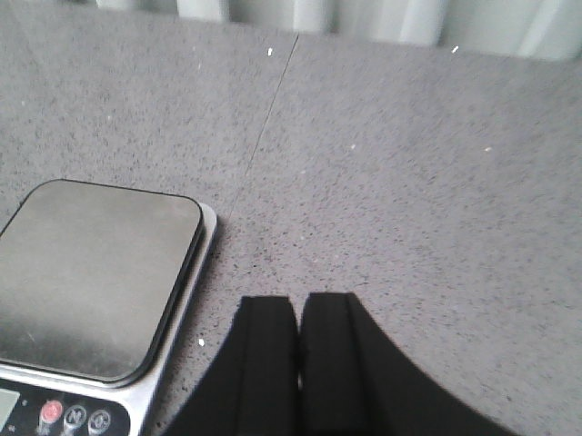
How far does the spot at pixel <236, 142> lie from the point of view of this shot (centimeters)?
43.4
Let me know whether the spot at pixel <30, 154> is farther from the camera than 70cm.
no
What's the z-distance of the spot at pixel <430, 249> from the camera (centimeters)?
35.9
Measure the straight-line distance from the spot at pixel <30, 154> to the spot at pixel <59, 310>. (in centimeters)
19.8
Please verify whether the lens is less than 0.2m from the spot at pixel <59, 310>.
no
